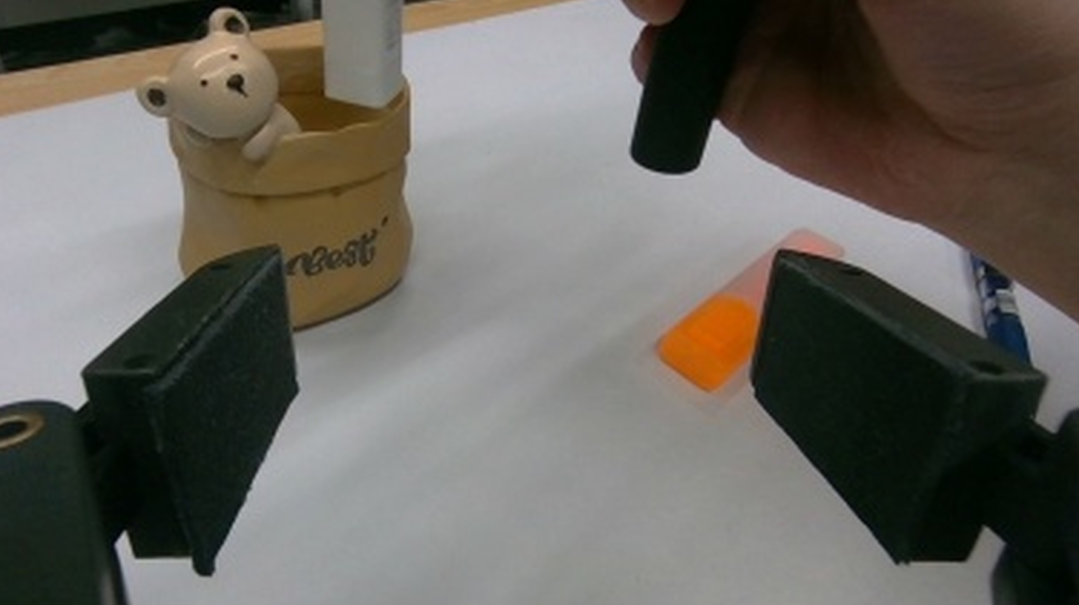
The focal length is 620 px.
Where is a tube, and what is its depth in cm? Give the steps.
Location: (360, 38)
Endpoints: (325, 40), (400, 40)
Apparent size = 400 − 325 = 75 px
Physical size ≈ 2.2 cm
Depth = focal length × physical size ÷ apparent size = 620 × 2.2 ÷ 75 = 18.2 cm
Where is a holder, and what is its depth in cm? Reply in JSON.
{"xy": [288, 187], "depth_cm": 18.6}
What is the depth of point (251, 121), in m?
0.167
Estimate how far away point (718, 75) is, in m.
0.183
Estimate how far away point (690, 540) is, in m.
0.184
